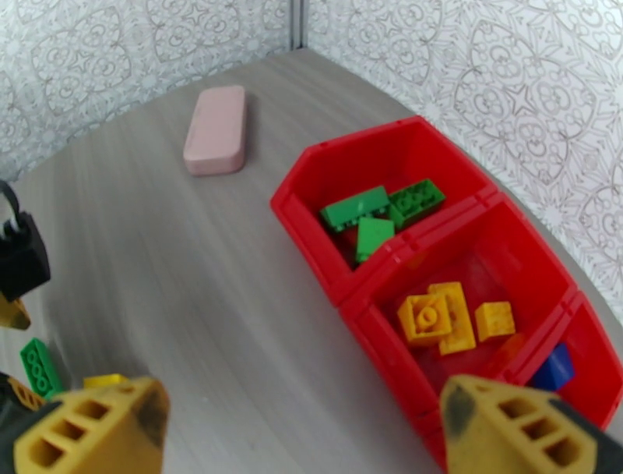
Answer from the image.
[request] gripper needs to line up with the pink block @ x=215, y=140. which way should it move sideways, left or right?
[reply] left
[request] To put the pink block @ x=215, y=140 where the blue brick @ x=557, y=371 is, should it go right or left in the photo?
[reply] right
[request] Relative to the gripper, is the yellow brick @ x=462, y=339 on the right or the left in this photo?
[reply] right
